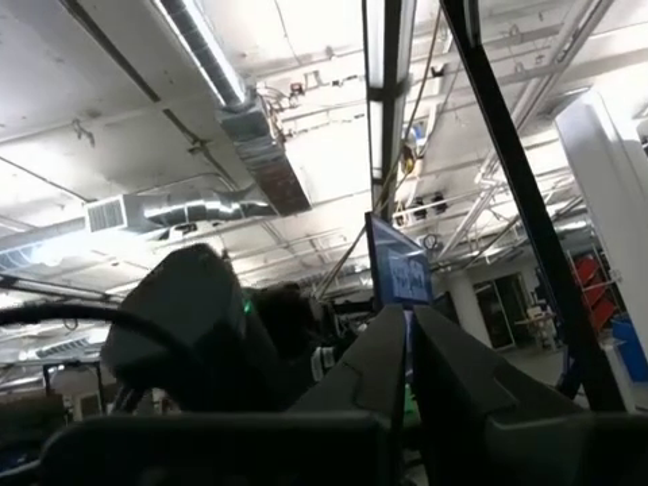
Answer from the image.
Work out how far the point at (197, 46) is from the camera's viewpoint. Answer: 210 cm
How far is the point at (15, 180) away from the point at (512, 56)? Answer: 360 cm
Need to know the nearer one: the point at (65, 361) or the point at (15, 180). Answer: the point at (15, 180)
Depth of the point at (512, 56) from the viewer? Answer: 290 cm
